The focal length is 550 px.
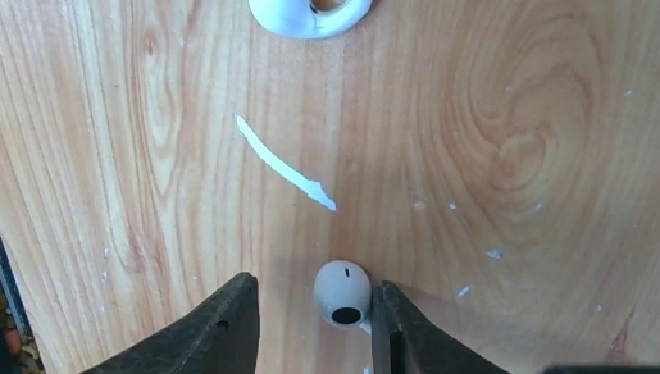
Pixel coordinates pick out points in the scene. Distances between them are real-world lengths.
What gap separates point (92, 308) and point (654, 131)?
0.18 metres

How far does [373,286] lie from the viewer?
0.491 ft

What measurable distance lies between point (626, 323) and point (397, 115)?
0.244ft

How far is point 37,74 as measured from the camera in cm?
15.6

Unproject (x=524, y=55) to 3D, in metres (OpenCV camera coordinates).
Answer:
(0.039, -0.026, 0.111)

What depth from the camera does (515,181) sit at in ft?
0.40

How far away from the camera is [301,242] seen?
0.496 ft

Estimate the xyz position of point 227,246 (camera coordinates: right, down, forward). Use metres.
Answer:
(-0.030, 0.018, 0.161)

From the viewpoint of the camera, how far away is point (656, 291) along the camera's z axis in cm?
12.3

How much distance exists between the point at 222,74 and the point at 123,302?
9.8cm

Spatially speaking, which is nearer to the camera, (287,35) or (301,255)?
(287,35)

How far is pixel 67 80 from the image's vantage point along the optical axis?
153mm

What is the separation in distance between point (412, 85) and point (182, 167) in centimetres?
6.9

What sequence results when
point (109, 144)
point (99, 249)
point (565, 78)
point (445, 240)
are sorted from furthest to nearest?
point (99, 249) → point (109, 144) → point (445, 240) → point (565, 78)

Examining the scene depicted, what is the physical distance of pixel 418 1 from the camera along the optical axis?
11.4cm

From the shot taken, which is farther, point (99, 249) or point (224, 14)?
point (99, 249)

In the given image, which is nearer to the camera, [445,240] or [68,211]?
[445,240]

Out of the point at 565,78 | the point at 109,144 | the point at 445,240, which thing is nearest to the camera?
the point at 565,78

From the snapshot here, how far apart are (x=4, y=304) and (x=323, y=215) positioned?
0.584 feet

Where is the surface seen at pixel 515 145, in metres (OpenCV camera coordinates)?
(0.040, -0.009, 0.120)

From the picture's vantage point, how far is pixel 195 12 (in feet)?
0.43

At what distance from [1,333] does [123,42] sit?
17.6cm

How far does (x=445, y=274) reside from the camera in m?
0.14
